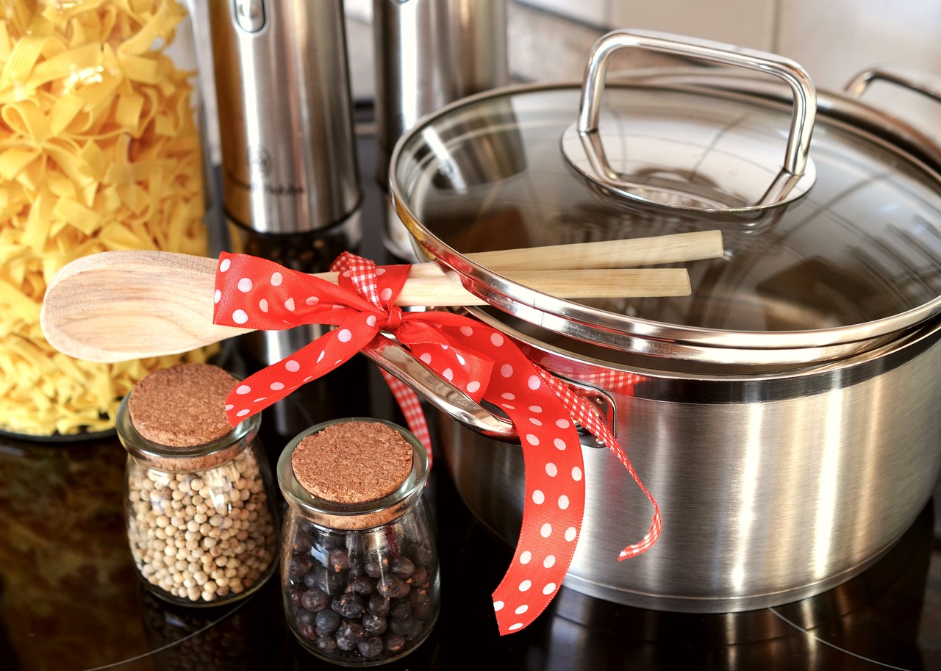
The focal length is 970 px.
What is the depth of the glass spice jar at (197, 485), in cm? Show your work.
Edges: (184, 364), (211, 606)
Actual size across the view ≈ 12.0 cm
Apparent size = √((211 − 184)² + (606 − 364)²) = 244 px
Depth = focal length × actual size / apparent size = 970 × 12.0 / 244 = 47.7 cm
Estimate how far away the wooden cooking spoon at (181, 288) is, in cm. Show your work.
Edges: (42, 309), (690, 288)
Actual size across the view ≈ 32.0 cm
Apparent size = √((690 − 42)² + (309 − 288)²) = 648 px
Depth = focal length × actual size / apparent size = 970 × 32.0 / 648 = 47.9 cm
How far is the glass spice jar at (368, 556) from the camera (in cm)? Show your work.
Edges: (352, 419), (363, 666)
Actual size across the view ≈ 11.3 cm
Apparent size = √((363 − 352)² + (666 − 419)²) = 247 px
Depth = focal length × actual size / apparent size = 970 × 11.3 / 247 = 44.4 cm
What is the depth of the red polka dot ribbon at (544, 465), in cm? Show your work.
Edges: (224, 252), (623, 558)
Actual size across the view ≈ 22.4 cm
Apparent size = √((623 − 224)² + (558 − 252)²) = 503 px
Depth = focal length × actual size / apparent size = 970 × 22.4 / 503 = 43.2 cm
